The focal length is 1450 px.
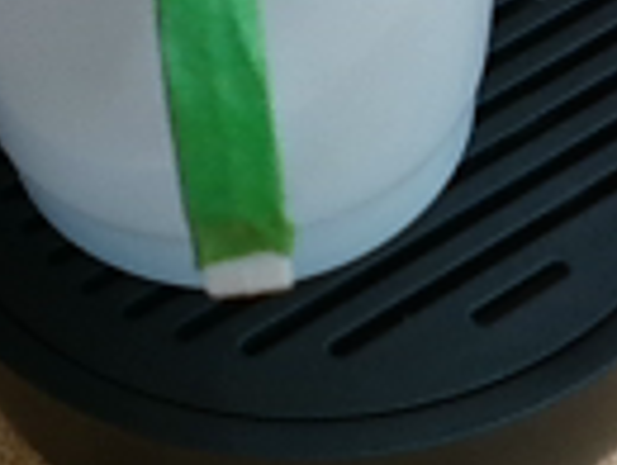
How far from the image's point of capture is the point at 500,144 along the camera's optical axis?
0.19m

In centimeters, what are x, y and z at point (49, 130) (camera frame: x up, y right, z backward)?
(1.1, -2.9, -16.1)

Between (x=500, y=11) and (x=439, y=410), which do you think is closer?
(x=439, y=410)

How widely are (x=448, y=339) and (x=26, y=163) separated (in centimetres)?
5.5

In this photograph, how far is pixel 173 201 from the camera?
166mm

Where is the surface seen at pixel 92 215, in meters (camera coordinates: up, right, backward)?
(0.002, -0.026, -0.174)

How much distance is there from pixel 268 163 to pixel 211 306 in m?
0.07

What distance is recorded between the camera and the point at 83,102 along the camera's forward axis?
0.501 feet

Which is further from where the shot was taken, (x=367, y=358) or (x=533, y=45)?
(x=533, y=45)

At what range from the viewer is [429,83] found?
0.537 ft

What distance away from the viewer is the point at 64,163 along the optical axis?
166 millimetres

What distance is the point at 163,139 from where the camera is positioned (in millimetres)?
155

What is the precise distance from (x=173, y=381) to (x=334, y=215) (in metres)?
0.03

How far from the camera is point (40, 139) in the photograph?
165 millimetres

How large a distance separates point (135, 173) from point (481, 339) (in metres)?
0.05

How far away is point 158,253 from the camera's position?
6.94 inches

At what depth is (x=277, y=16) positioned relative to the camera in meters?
0.14

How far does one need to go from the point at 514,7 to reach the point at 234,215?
4.14 inches

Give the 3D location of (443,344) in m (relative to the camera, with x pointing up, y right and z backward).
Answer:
(-0.013, 0.016, -0.174)
